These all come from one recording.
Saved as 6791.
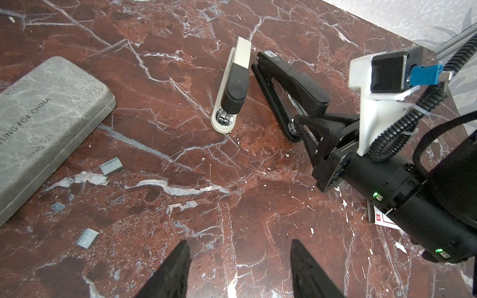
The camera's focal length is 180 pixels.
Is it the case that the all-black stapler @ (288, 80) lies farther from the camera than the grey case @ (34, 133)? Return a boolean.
true
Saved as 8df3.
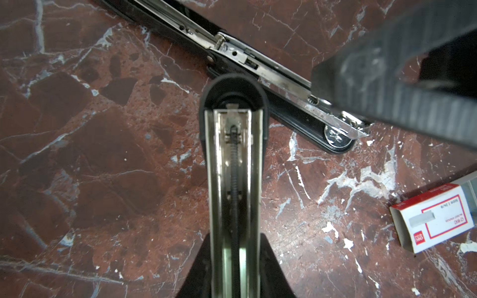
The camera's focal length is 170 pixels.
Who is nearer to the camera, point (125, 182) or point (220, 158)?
point (220, 158)
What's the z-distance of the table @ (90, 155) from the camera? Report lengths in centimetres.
14.6
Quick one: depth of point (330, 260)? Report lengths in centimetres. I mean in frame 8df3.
15.8
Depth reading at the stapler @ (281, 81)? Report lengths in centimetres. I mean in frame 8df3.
13.4
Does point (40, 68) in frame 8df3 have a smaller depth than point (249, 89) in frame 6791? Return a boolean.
true
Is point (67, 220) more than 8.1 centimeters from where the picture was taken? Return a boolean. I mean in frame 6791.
true
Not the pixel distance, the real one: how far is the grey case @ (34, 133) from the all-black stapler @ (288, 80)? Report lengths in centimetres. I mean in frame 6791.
29.1
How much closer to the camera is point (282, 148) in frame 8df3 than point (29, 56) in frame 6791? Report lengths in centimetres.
5.8
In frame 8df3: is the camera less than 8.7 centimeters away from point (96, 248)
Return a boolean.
false
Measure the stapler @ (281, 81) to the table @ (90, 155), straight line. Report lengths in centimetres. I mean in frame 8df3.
17.3
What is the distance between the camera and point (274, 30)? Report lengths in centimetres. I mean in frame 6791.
37.6
